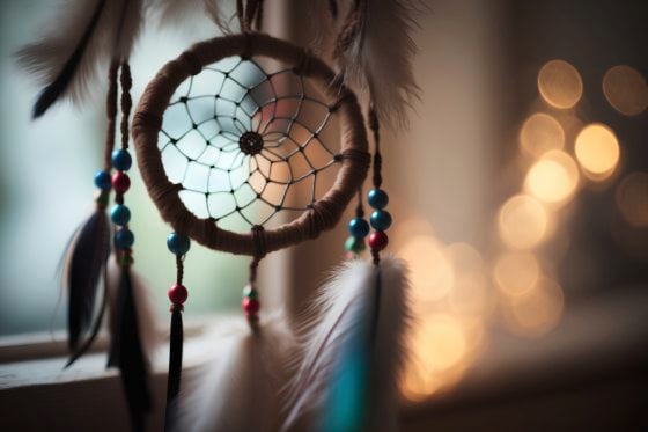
Do you know how wide the dreamcatcher hoop at pixel (257, 236) is? Measure in cm.
Answer: Approximately 9.9 cm
what length is the black feather quill at pixel (86, 273)
Measure in cm.
Answer: Approximately 6.6 cm
Report the longest visible dimension of the hanging cord at pixel (251, 286). Measure in cm.
Answer: Approximately 4.8 cm
